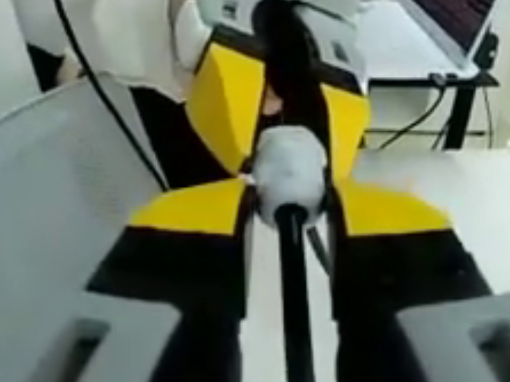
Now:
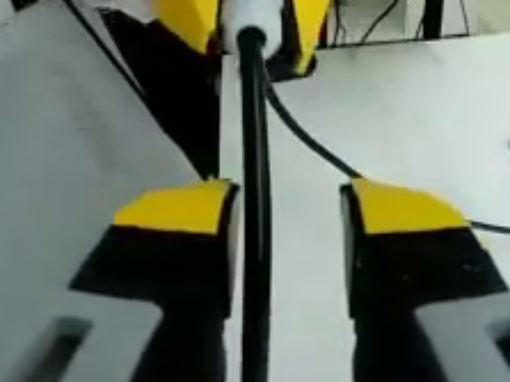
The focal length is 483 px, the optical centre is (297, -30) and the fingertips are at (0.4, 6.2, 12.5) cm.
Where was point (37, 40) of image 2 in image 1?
[65, 119]
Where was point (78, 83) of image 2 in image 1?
[103, 167]
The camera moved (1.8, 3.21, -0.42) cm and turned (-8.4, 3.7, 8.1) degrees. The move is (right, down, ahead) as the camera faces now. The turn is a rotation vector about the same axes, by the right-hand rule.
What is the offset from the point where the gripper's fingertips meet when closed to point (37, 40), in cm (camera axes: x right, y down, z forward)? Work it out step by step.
In image 1: (65, 119)
Lens distortion: too large to triangulate
Estimated depth ~ 29.0 cm
Right of the camera ~ -17.5 cm
Down from the camera ~ 4.7 cm
From the fingertips = (right, down, depth) - fingertips = (-17.5, 4.7, 29.0) - (0.4, 6.2, 12.5) = (-17.9, -1.5, 16.5) cm
Between the fingers? no
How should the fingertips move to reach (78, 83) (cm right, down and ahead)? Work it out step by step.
In image 1: (103, 167)
Lens distortion: too large to triangulate
Estimated depth ~ 31.3 cm
Right of the camera ~ -15.6 cm
Down from the camera ~ 8.0 cm
From the fingertips = (right, down, depth) - fingertips = (-15.6, 8.0, 31.3) - (0.4, 6.2, 12.5) = (-16.0, 1.8, 18.8) cm
Between the fingers? no
